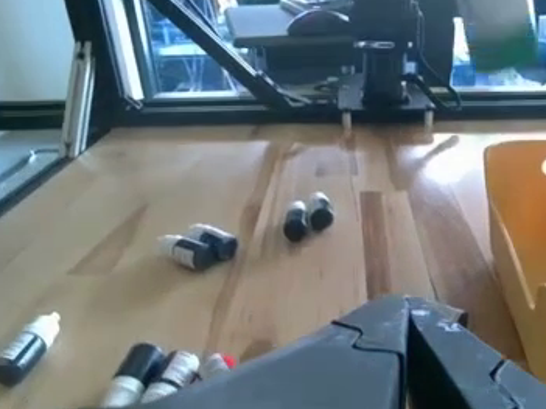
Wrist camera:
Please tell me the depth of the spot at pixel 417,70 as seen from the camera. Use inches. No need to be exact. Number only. 26
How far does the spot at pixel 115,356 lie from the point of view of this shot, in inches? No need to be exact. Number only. 12
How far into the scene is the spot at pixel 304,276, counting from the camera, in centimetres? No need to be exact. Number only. 35
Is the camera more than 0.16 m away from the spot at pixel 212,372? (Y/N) Y
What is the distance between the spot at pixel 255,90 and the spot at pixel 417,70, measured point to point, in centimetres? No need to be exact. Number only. 22
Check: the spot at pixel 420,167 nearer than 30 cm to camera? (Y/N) N
